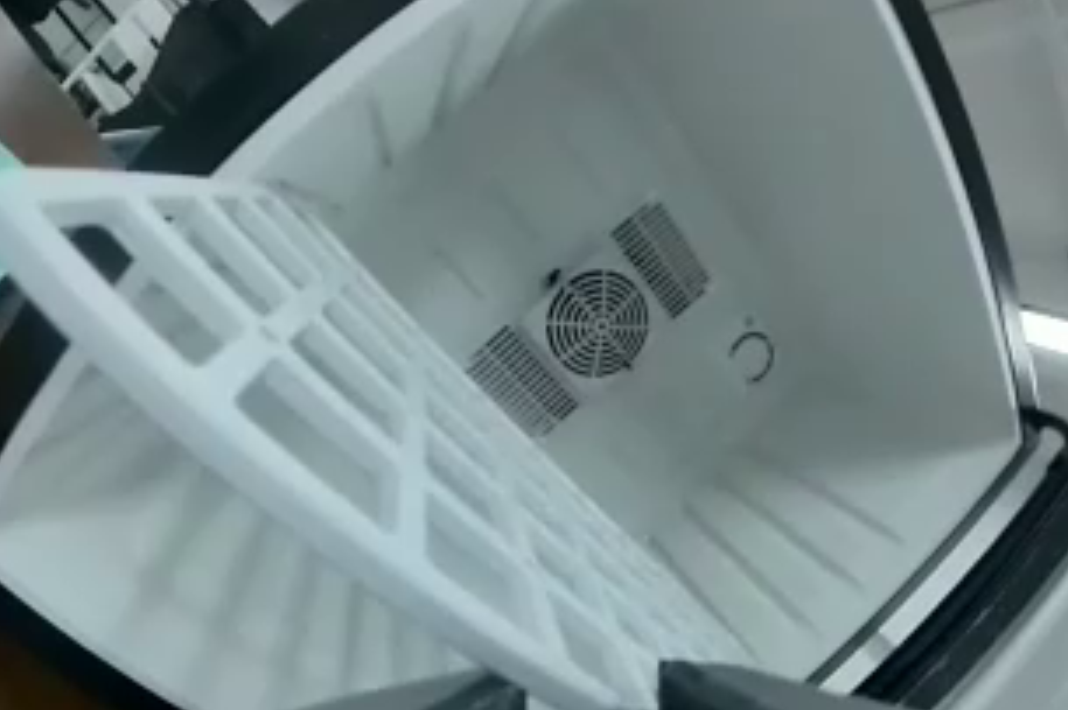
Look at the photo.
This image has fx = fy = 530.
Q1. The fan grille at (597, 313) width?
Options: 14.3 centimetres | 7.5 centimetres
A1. 7.5 centimetres

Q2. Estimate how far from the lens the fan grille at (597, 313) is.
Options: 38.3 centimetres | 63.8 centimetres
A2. 38.3 centimetres

